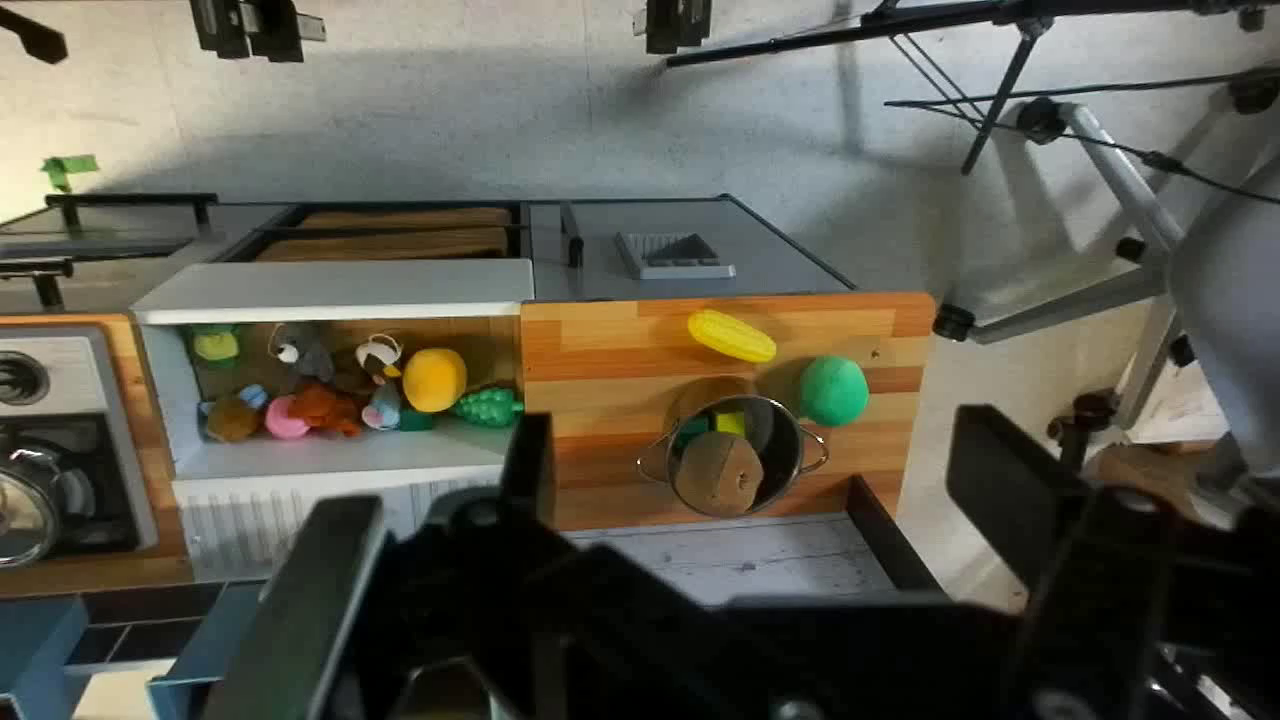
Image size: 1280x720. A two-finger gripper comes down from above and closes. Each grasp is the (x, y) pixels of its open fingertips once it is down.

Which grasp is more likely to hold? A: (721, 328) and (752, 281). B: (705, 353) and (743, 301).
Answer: B

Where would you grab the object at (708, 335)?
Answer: [[681, 330], [773, 328]]

